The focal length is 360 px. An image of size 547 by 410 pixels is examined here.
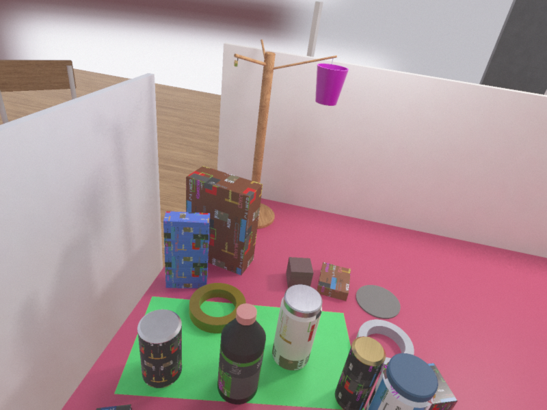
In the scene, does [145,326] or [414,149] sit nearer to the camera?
[145,326]

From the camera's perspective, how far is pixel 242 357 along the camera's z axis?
0.532 m

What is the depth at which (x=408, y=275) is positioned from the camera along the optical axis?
3.078 ft

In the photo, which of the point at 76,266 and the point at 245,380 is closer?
the point at 245,380

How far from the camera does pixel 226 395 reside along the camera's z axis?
588mm

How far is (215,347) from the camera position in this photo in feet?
2.236

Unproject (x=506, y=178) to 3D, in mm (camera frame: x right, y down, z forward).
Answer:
(643, -73, 999)

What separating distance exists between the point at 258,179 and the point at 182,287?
364 mm

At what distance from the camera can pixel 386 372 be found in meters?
0.523

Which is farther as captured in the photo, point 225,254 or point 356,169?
point 356,169

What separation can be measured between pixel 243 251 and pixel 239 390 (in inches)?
12.26

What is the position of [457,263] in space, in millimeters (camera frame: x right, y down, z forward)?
(514, 163, 1009)

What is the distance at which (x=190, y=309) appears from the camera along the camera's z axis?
28.36 inches

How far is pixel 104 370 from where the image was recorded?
61.6 cm

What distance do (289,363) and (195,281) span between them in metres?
0.274

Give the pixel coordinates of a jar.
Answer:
(404,385)

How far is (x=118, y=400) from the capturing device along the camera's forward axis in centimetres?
57.7

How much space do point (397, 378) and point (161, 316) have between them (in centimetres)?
36.5

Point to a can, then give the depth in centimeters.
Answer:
[160, 348], 54.6 centimeters

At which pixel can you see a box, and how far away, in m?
(226, 215), 0.793 m
